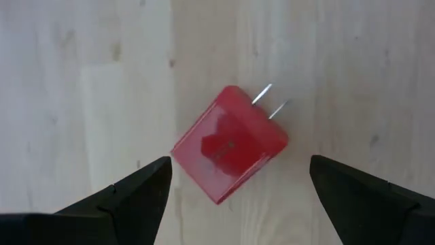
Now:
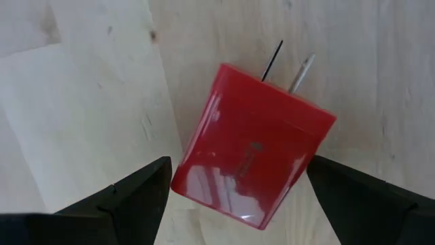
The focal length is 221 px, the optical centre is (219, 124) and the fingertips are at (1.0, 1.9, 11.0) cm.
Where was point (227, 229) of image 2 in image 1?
[199, 206]
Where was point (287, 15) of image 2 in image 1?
[255, 61]
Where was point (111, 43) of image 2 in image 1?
[148, 66]
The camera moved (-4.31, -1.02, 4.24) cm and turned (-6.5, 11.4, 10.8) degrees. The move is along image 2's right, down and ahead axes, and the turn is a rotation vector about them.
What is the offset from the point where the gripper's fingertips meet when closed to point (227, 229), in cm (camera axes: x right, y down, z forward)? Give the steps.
Match in image 1: (199, 206)
Lens distortion: small
With the camera's turn undone = (199, 206) rotated by (6.5, -11.4, -10.8) degrees = (169, 187)
Parallax in x = 169 - 227 = -58 px
Pixels from centre = 169 - 219 = -50 px
Depth = (focal length · move right - pixels from centre · move ahead) / parallax = (221 · (-4.31) - (-50) · 4.24) / (-58) = (-952.51 - (-212)) / (-58) = -740.51 / (-58) = 12.8 cm
Right of the camera = (x - centre x) · depth / focal length = (227 - 219) · 12.8 / 221 = 0.5 cm
Down from the camera = (y - centre y) · depth / focal length = (229 - 124) · 12.8 / 221 = 6.1 cm
Offset = (right, down, depth) - fingertips = (0.5, 6.1, 12.8) - (1.0, 1.9, 11.0) = (-0.5, 4.2, 1.8) cm
If I closed now, would that point be between the fingertips? no
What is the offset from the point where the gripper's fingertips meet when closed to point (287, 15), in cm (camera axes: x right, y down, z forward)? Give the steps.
Match in image 1: (255, 61)
Lens distortion: small
With the camera's turn undone = (255, 61) rotated by (6.5, -11.4, -10.8) degrees = (196, 32)
Parallax in x = 196 - 287 = -91 px
Pixels from centre = 196 - 219 = -23 px
Depth = (focal length · move right - pixels from centre · move ahead) / parallax = (221 · (-4.31) - (-23) · 4.24) / (-91) = (-952.51 - (-97.52)) / (-91) = -854.99 / (-91) = 9.4 cm
Right of the camera = (x - centre x) · depth / focal length = (287 - 219) · 9.4 / 221 = 2.9 cm
Down from the camera = (y - centre y) · depth / focal length = (15 - 124) · 9.4 / 221 = -4.6 cm
Offset = (right, down, depth) - fingertips = (2.9, -4.6, 9.4) - (1.0, 1.9, 11.0) = (1.9, -6.5, -1.6) cm
If I closed now, would that point be between the fingertips? no
